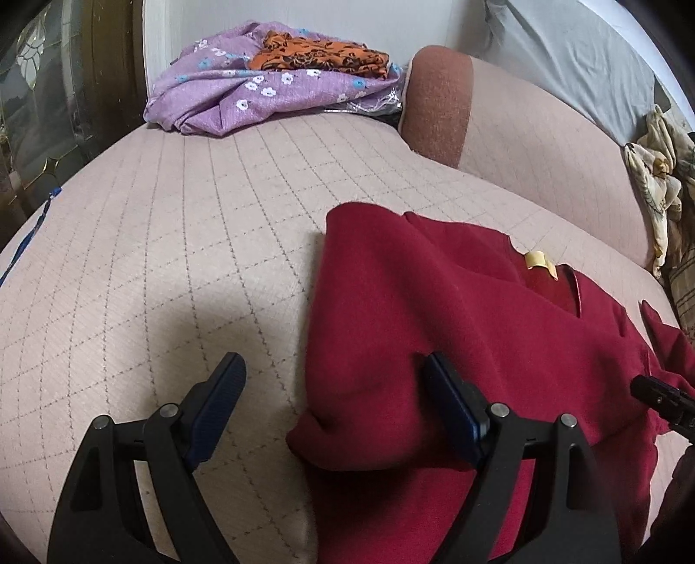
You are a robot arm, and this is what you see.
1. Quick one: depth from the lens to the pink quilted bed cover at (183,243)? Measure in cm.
Maybe 18 cm.
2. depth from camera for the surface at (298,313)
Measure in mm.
Roughly 152 mm.
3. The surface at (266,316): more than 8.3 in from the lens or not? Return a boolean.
False
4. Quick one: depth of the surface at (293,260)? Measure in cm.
18 cm.
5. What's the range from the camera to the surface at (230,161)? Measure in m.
About 0.26 m.
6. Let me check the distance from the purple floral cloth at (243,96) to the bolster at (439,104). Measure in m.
About 0.29 m apart.
